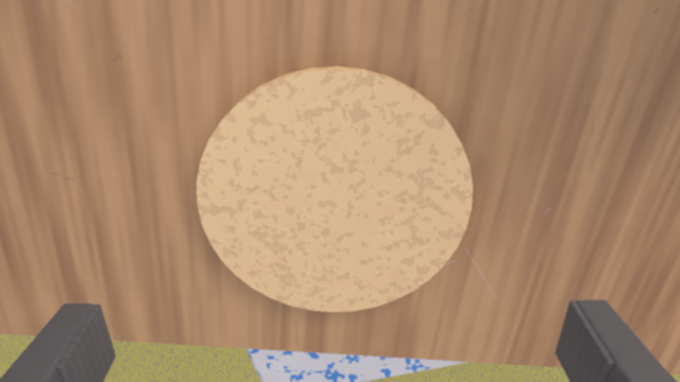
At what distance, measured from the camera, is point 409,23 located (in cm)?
14.2

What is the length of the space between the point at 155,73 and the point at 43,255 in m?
0.08

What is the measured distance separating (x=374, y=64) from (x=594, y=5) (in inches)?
2.51

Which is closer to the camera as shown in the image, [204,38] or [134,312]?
[204,38]

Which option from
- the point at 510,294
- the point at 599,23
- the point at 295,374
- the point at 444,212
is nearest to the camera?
the point at 599,23

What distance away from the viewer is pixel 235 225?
169mm

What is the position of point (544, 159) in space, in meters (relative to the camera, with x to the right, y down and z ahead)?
(0.067, -0.010, 0.162)

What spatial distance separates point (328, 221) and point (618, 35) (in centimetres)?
10.4

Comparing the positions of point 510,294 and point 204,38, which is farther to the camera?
point 510,294

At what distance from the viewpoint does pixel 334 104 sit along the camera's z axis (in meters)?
0.15

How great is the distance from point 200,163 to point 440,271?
94 millimetres

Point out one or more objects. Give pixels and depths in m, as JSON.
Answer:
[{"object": "coaster", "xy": [334, 189], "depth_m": 0.162}]

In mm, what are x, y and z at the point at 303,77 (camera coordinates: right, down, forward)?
(-11, -33, 145)

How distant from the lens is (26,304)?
0.624 ft

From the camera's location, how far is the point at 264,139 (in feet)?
0.51

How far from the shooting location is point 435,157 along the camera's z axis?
15.7 centimetres

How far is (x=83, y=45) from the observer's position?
0.14 m

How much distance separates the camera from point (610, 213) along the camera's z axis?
6.75 inches
